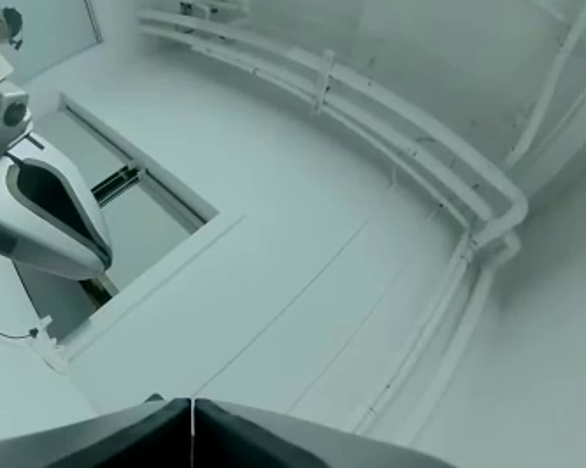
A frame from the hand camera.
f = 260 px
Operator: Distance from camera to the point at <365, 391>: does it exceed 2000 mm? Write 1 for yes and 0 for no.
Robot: 0
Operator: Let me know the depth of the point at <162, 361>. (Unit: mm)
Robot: Estimated at 758 mm.
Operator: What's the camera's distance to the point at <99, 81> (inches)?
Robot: That's 57.6 in.
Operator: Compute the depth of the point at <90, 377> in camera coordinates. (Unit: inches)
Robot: The point at <90, 377> sits about 25.7 in away.
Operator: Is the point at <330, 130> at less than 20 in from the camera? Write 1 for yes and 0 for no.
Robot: 0
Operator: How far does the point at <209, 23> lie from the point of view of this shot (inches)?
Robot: The depth is 64.3 in.
